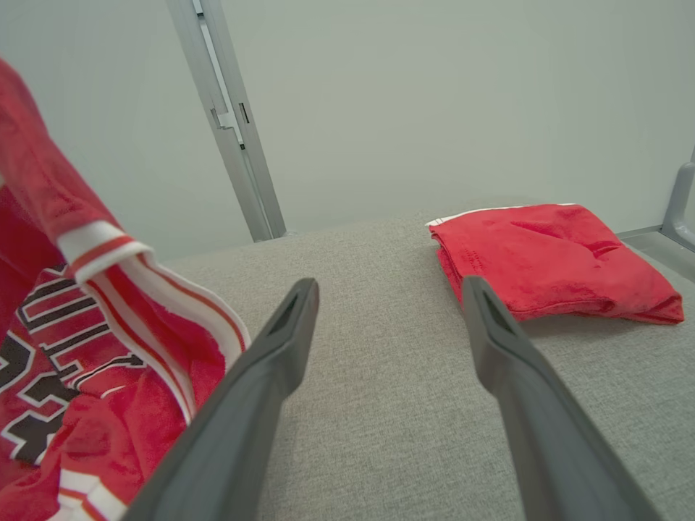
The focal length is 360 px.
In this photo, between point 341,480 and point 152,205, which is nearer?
point 341,480

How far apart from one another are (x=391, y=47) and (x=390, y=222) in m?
0.370

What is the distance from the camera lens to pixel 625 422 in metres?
0.186

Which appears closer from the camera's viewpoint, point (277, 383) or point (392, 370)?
point (277, 383)

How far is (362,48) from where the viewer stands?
0.621 meters

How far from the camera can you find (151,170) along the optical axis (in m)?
0.684

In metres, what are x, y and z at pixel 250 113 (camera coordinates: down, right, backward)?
(-0.270, -0.178, -0.662)

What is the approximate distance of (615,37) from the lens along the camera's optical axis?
633mm

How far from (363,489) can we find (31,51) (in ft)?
2.589

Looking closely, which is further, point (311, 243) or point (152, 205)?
point (152, 205)

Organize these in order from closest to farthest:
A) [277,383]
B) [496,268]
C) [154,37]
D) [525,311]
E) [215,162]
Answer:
[277,383] → [525,311] → [496,268] → [154,37] → [215,162]

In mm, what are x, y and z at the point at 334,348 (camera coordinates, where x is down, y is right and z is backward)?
(66, -10, -267)

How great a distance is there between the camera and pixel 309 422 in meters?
0.220

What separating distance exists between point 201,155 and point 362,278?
49.2cm

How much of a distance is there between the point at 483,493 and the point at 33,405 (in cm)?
25.8

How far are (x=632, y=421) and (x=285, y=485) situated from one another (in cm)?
19.6

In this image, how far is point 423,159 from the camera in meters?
0.731

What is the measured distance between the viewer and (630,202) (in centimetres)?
83.0

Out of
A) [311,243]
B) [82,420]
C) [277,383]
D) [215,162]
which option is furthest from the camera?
[215,162]

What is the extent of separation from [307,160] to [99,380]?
574 millimetres

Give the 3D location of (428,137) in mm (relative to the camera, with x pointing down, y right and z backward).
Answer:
(-249, 164, -709)

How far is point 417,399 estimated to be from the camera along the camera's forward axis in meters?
0.220

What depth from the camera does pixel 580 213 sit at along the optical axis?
31.9 cm
